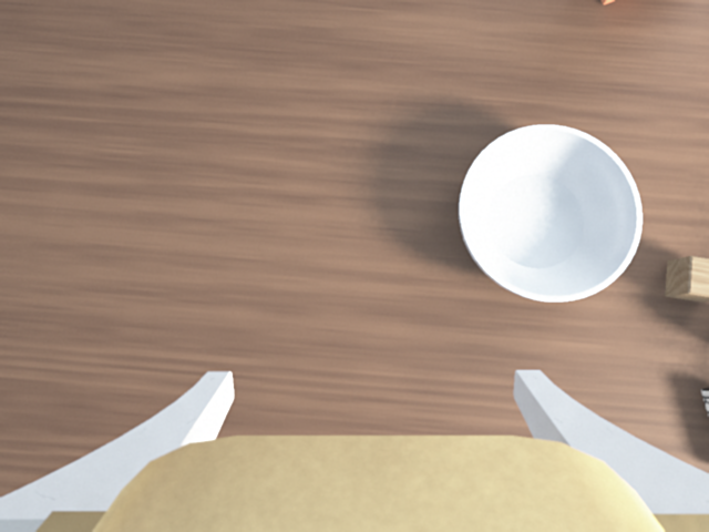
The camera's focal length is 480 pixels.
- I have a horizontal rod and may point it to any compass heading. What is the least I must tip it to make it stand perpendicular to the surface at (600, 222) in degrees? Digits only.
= 56
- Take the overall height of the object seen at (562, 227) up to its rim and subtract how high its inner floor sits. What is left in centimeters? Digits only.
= 2.6
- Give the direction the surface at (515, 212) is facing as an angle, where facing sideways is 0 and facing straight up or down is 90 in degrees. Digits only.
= 90
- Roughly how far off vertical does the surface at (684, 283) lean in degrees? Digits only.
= 2
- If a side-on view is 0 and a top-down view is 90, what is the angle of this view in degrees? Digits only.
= 82
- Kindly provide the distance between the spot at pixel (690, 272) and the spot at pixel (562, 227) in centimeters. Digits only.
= 7.9
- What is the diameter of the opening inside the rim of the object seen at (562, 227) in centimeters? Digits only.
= 10.6
